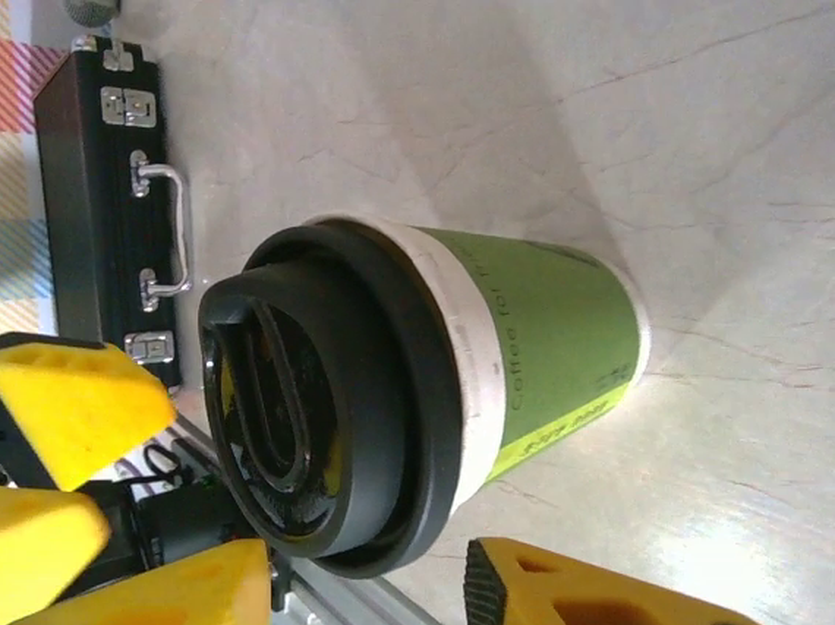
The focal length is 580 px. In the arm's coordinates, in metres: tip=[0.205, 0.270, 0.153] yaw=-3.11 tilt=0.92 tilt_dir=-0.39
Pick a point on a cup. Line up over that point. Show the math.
Cup: pixel (526, 366)
Spot straight below the gripper: (710, 421)
Gap right in the image ≈ -0.009 m
Gap up in the image ≈ 0.026 m
Image right, in the arm's axes = (cos(yaw), sin(yaw)) = (cos(-3.11), sin(-3.11)) = (-1.000, -0.032)
Image up, in the arm's axes = (-sin(yaw), cos(yaw)) = (0.032, -1.000)
Move = gap right * image right + gap up * image up = -0.009 * (-1.000, -0.032) + 0.026 * (0.032, -1.000) = (0.010, -0.026) m
Target = tip + move = (0.205, 0.270) + (0.010, -0.026) = (0.215, 0.244) m
Distance to move = sqrt(0.010^2 + (-0.026)^2) = 0.028 m
Lined up before the move (within 0.02 m)? 0.028 >= 0.02, so no
